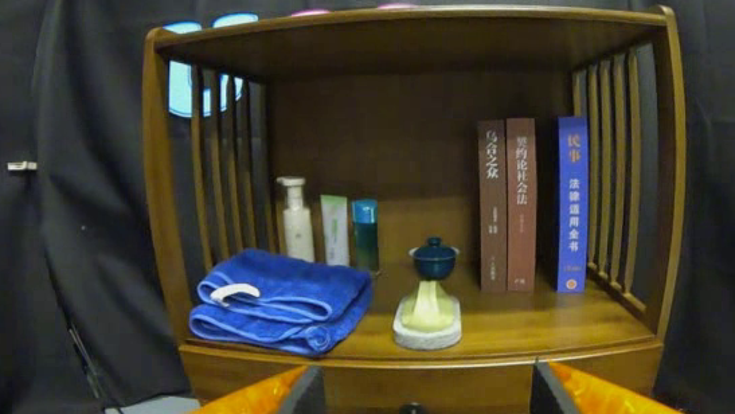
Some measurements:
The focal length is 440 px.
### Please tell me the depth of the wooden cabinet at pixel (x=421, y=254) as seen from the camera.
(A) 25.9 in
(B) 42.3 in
A

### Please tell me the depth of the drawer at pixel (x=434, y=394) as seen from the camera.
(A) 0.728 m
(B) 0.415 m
B

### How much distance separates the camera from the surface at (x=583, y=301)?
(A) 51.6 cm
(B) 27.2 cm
A

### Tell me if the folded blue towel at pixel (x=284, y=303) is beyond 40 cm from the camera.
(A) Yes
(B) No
A

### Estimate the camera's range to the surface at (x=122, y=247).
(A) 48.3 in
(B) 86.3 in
A

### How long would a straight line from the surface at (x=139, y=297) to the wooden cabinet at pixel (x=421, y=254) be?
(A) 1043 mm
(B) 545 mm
A

